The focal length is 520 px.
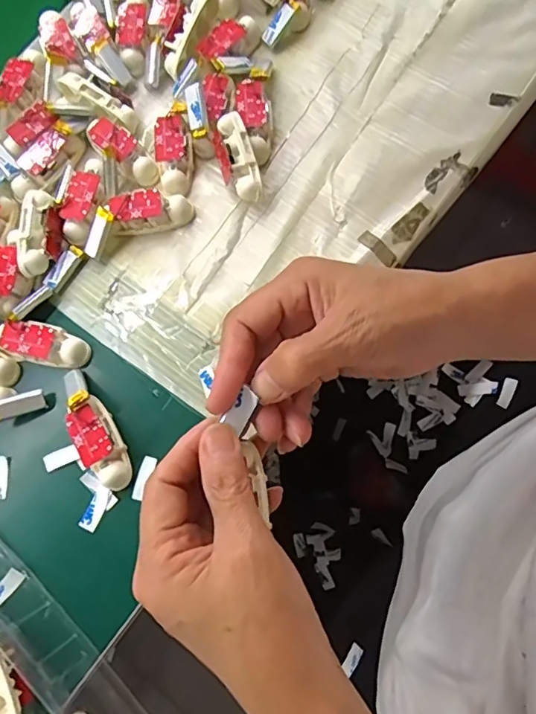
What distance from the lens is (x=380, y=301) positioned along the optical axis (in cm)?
23.9

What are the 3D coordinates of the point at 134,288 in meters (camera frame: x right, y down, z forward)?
(-0.092, -0.047, 0.358)

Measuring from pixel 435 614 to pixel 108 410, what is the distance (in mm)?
265

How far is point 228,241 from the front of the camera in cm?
36.1

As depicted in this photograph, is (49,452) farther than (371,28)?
No

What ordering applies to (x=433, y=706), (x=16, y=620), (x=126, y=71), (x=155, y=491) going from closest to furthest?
(x=155, y=491), (x=16, y=620), (x=433, y=706), (x=126, y=71)

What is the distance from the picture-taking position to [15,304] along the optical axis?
0.36 metres

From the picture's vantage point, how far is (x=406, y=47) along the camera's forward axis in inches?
15.06

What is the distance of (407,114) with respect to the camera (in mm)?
370

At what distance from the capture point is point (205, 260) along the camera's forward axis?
35.9 cm

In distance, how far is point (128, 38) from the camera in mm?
384

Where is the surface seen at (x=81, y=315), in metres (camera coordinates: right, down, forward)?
(-0.128, -0.028, 0.357)

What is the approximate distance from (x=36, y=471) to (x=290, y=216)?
0.24 metres

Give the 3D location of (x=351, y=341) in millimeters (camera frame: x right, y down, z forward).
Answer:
(37, -7, 233)

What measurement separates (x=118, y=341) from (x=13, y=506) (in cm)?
12.4

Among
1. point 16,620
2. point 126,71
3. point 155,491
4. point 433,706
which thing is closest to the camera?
point 155,491

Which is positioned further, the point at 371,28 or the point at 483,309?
the point at 371,28

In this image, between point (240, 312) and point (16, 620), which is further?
point (16, 620)

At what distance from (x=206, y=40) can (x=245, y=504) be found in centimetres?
33.0

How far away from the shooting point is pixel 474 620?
335mm

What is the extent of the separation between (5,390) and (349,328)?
0.24 meters

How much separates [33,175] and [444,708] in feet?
1.51

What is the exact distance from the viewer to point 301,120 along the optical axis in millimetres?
377
